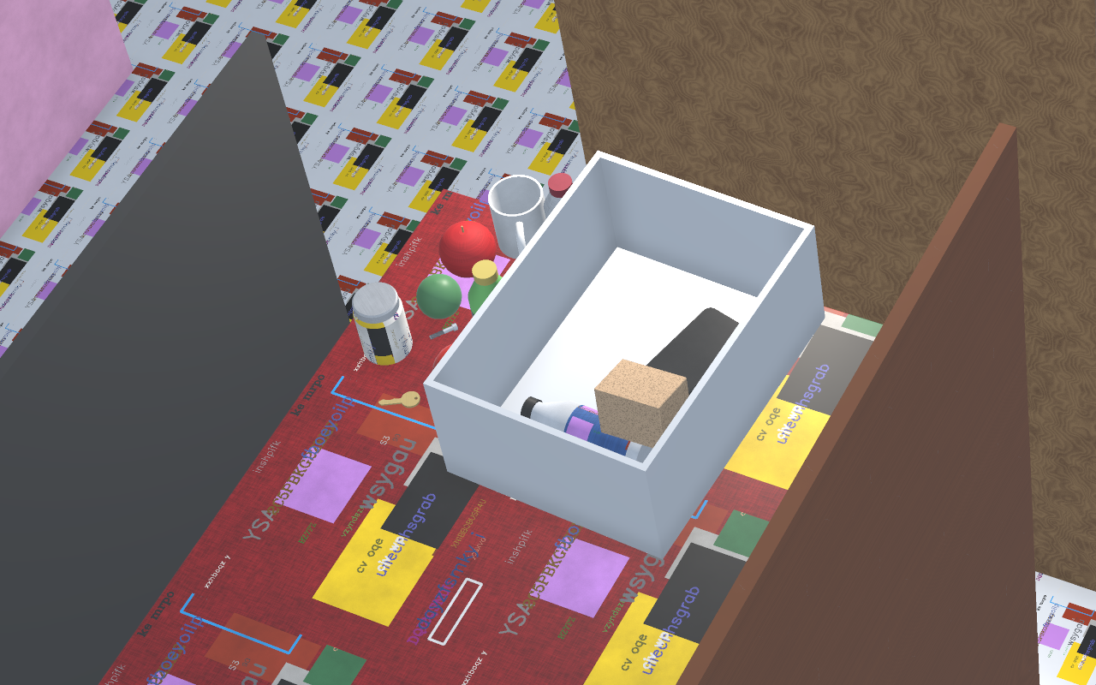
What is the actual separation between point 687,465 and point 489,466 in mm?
246

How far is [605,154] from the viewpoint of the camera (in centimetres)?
384.9

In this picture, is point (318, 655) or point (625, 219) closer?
point (318, 655)

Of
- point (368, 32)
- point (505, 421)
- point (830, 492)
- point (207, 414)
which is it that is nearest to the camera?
point (830, 492)

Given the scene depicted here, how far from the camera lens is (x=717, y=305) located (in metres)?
3.89

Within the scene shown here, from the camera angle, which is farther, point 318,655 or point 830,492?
point 318,655

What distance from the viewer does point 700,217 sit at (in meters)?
3.83

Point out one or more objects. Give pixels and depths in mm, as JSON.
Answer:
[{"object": "ball", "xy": [438, 296], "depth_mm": 3902}, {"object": "mug", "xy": [516, 211], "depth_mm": 4017}]

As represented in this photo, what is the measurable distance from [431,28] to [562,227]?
1.88 m

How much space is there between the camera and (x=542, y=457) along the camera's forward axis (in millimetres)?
3637

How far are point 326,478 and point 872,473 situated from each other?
29.91 inches

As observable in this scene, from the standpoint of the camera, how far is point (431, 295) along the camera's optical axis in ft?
12.81

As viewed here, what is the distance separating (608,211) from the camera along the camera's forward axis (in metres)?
3.92

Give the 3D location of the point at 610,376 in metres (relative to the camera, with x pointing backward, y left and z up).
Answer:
(-3.697, -0.073, -0.040)

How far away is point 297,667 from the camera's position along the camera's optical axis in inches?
143.25

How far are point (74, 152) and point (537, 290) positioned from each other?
1.95 meters

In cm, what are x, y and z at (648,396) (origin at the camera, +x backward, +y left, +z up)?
(-365.7, -11.7, -6.2)

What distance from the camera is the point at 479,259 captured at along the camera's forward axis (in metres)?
3.94
